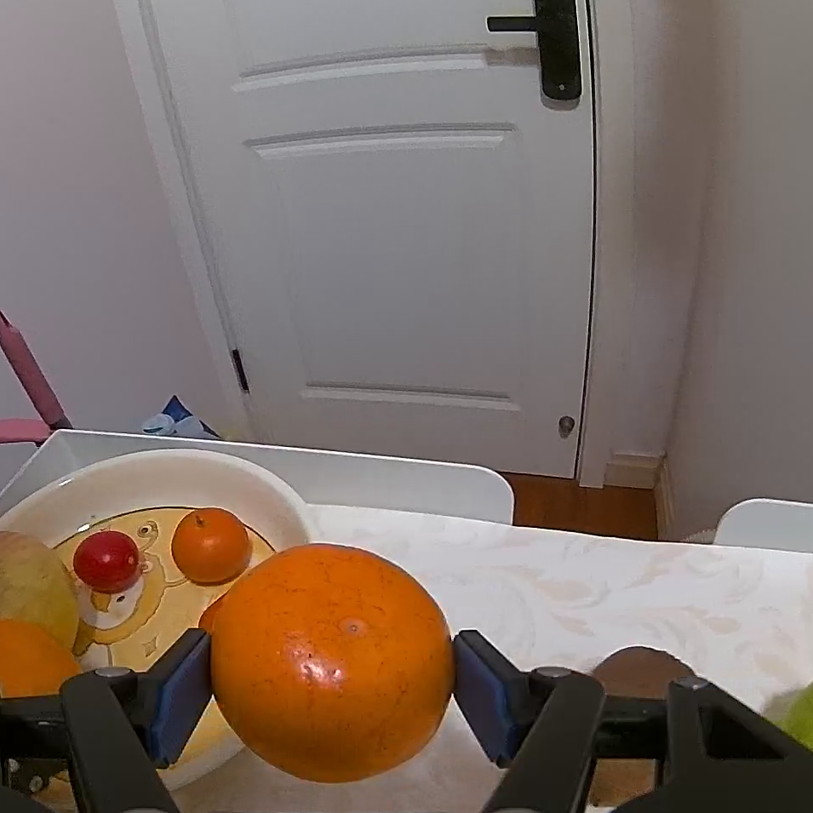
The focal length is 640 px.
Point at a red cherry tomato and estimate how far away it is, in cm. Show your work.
Location: (108, 557)
Edges: (85, 538), (131, 584)
Apparent size = √((131 - 85)² + (584 - 538)²) = 65 px
Real size ≈ 3.3 cm
Distance from the camera = focal length · real size / apparent size = 640 · 3.3 / 65 = 32.5 cm
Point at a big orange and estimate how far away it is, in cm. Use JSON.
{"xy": [330, 653], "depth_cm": 11.7}
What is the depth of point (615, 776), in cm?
18.1
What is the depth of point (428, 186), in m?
1.015
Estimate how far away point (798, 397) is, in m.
0.511
